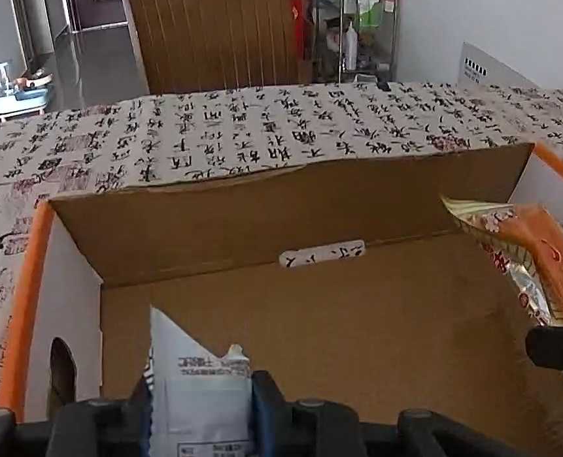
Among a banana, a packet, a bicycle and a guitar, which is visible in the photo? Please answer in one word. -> Packet
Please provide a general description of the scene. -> An open container with a plain brown interior rests on a surface covered with dark, character-like markings. A pale packet is at the gripper in the foreground, and an orange packet is at the right side. Shelving with assorted items and a brown panelled surface are visible in the background.
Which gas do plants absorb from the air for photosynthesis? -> Plants absorb carbon dioxide from the air for photosynthesis.
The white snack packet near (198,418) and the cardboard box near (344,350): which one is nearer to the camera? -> The white snack packet is in front.
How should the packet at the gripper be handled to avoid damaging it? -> Gently, without crushing it.
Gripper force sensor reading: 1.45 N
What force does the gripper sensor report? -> 1.45 N
